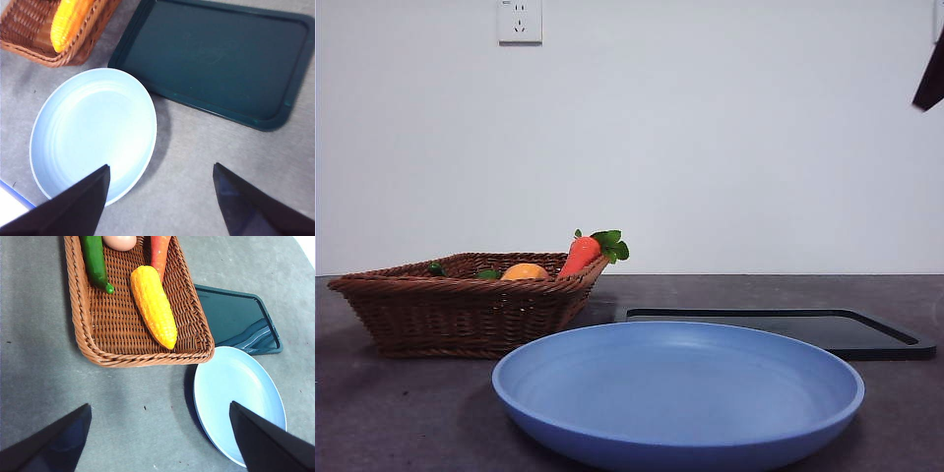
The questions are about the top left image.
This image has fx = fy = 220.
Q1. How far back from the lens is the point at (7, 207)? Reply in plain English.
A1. Measured from the camera, the point at (7, 207) is 33.8 centimeters away.

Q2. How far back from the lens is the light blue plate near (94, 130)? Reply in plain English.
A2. Measured from the camera, the light blue plate near (94, 130) is 33.2 centimeters away.

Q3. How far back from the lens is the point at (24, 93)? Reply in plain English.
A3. Measured from the camera, the point at (24, 93) is 40.1 centimeters away.

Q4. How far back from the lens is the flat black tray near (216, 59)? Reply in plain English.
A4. Measured from the camera, the flat black tray near (216, 59) is 30.7 centimeters away.

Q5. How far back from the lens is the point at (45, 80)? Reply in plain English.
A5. Measured from the camera, the point at (45, 80) is 39.5 centimeters away.

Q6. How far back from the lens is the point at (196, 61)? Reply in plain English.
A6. Measured from the camera, the point at (196, 61) is 31.6 centimeters away.

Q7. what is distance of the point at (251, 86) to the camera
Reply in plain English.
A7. The camera sees the point at (251, 86) at a depth of 28.1 centimeters.

